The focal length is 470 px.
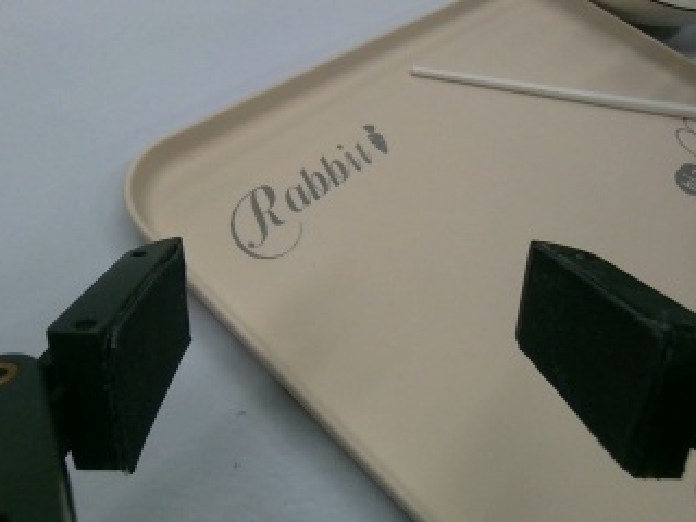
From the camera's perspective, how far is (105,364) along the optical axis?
0.209 feet

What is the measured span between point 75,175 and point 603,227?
0.818 ft

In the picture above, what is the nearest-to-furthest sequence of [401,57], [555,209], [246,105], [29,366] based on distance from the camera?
1. [29,366]
2. [246,105]
3. [555,209]
4. [401,57]

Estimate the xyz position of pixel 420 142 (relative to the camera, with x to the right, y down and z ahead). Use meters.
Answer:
(0.037, -0.061, 0.248)

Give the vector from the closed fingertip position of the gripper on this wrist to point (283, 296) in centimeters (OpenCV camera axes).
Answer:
(-2.4, 1.2, 6.5)

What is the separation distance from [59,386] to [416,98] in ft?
0.800

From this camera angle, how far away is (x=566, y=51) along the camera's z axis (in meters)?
0.346

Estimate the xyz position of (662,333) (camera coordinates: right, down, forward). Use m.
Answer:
(0.046, 0.011, 0.073)

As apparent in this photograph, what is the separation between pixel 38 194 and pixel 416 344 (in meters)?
0.158

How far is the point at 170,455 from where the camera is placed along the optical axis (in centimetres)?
13.9

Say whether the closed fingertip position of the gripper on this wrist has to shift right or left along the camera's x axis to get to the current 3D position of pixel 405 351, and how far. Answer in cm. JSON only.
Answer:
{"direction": "right", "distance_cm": 2.1}

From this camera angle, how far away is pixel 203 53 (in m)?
0.248

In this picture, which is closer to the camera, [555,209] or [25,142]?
[25,142]

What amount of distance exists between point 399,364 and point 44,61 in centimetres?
21.7

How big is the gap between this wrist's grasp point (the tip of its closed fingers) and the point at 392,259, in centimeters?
9.0

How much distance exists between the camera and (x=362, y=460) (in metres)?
0.147

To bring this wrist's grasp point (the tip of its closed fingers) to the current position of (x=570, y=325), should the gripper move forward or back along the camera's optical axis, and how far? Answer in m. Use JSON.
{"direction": "back", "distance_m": 0.020}

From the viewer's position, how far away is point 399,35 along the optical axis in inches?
11.32

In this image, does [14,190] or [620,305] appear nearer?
[620,305]

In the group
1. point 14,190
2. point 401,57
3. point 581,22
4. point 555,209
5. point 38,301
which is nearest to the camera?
point 38,301

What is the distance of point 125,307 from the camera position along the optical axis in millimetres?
70

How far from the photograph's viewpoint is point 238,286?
0.573 ft

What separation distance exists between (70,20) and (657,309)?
0.285 m

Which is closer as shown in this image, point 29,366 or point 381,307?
point 29,366

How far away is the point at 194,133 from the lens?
0.658 feet

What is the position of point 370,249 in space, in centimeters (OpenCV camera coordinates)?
(0.9, -0.5, 20.1)
